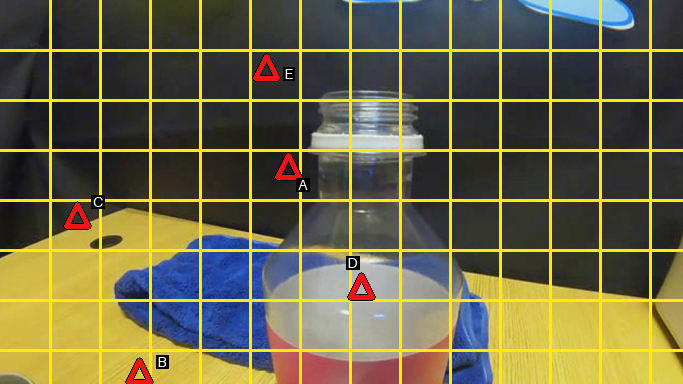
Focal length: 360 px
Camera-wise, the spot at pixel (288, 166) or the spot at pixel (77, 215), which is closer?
spot at pixel (288, 166)
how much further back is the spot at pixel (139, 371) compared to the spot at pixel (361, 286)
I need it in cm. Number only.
11.8
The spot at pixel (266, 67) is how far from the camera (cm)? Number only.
41.7
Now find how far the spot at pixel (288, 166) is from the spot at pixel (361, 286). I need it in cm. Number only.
38.3
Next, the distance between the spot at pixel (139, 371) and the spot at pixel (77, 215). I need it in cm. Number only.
54.9
